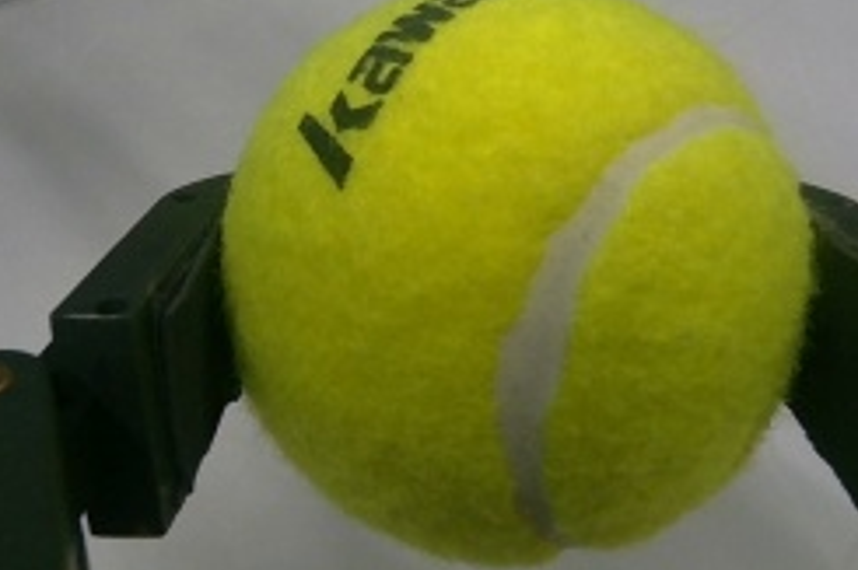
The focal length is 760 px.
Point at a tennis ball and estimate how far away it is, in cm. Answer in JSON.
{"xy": [516, 225], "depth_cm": 5.3}
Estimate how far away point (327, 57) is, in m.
0.067
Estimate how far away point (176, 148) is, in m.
0.237
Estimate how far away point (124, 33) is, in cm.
28.3
